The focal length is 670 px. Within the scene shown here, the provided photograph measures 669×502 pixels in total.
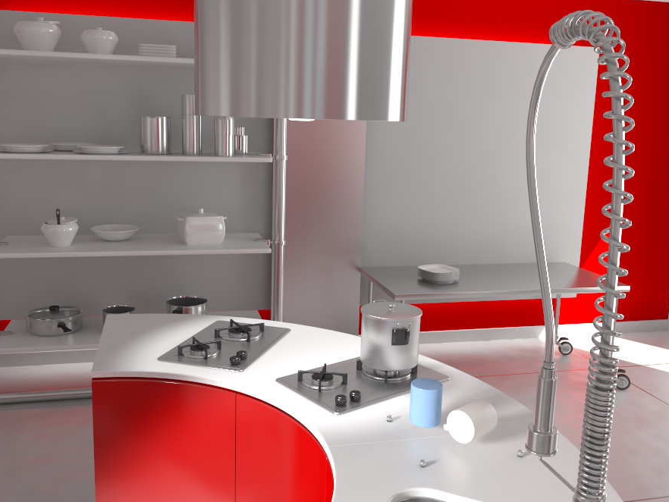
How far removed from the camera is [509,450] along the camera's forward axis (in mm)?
1630

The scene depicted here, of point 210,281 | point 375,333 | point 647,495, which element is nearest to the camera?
point 375,333

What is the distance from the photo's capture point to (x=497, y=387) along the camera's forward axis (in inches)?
170

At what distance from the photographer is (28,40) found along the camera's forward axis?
11.2ft

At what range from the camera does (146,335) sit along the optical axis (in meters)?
2.38

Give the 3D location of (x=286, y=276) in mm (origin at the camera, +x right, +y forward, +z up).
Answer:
(-313, 4369, -164)

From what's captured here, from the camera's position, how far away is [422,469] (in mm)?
1533

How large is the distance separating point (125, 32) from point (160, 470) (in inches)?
108

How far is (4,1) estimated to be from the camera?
3.99 metres

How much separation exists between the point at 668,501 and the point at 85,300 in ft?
10.9

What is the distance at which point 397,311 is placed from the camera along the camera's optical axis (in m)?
2.04

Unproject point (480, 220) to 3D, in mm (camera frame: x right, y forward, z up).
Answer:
(1021, 4706, 215)

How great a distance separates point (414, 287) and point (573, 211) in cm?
161

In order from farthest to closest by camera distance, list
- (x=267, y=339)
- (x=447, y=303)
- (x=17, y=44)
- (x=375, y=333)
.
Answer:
(x=447, y=303) > (x=17, y=44) > (x=267, y=339) > (x=375, y=333)

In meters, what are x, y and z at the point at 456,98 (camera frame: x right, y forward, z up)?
(0.82, 4.49, 1.02)

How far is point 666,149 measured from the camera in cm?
531

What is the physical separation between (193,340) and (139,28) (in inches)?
94.9

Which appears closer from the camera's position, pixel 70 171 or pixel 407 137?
pixel 70 171

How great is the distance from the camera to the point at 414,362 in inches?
80.2

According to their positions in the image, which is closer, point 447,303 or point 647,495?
point 647,495

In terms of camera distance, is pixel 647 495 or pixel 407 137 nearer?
pixel 647 495

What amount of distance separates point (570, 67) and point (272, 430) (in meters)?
3.74

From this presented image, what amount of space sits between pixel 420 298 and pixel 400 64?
2166 millimetres
